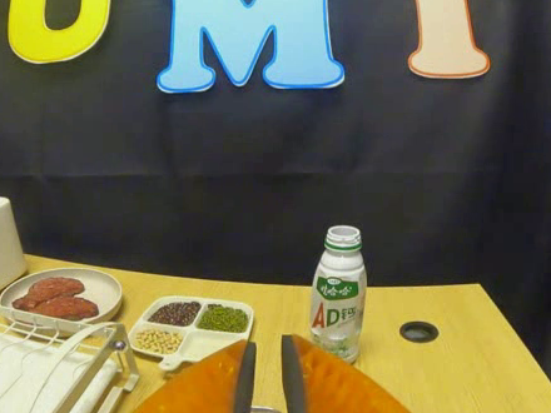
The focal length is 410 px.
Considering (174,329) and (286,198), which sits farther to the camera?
(286,198)

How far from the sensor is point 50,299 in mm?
546

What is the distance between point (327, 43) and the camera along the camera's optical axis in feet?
2.178

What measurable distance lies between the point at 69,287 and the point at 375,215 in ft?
1.819

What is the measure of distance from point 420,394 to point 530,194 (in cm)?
53.9

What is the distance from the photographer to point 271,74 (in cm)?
68.5

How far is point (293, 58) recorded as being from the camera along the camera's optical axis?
67.5 centimetres

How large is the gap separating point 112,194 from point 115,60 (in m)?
0.298

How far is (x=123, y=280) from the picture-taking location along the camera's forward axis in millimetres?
666

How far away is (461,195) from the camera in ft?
2.380

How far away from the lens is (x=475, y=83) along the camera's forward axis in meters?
0.665

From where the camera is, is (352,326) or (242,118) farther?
(242,118)

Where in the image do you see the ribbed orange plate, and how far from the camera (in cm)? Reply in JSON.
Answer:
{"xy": [338, 407], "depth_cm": 9.5}

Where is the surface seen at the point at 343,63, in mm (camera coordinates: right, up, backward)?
(121, 287, -673)

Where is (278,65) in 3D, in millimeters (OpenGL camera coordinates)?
(6, 282, -680)

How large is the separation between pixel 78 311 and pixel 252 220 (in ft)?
1.206

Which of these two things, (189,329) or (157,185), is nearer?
(189,329)

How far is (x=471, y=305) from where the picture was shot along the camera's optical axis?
58.1 cm
